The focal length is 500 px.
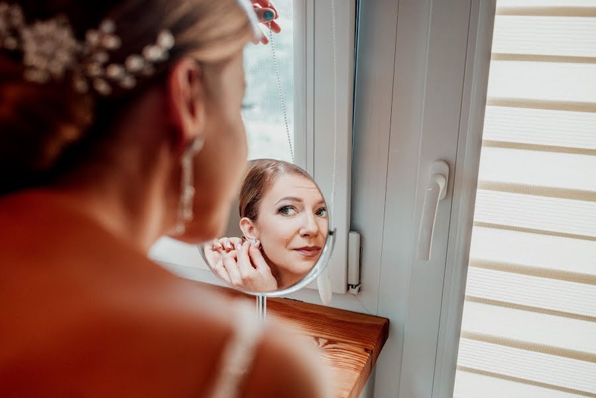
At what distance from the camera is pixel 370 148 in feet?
2.85

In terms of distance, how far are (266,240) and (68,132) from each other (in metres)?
0.29

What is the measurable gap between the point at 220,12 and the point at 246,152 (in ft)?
0.37

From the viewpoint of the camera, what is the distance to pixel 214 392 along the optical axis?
332mm

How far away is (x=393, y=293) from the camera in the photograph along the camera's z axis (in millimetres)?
947

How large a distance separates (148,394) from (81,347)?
2.0 inches

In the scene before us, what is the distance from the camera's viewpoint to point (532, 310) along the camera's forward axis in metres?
0.85

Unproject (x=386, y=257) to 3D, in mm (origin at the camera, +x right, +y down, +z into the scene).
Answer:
(165, 109, 931)

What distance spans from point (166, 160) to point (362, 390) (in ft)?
2.19

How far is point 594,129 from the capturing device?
29.1 inches

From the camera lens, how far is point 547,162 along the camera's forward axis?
0.78 metres

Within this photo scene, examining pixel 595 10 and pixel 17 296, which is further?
pixel 595 10

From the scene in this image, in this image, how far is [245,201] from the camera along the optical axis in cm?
53

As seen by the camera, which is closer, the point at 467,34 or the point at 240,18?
the point at 240,18

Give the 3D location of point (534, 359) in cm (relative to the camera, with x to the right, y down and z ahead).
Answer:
(42, 29, 88)

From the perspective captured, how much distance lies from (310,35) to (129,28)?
0.50 m

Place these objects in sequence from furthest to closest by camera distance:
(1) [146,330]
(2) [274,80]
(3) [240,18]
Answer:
(2) [274,80] → (3) [240,18] → (1) [146,330]

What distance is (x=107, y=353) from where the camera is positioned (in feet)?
1.04

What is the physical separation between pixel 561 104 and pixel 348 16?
35cm

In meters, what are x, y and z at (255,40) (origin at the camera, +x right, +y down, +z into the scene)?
(-0.04, -0.13, 0.42)

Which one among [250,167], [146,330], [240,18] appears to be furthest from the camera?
[250,167]

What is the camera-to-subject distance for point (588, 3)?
0.69 m

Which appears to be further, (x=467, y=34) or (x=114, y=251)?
(x=467, y=34)
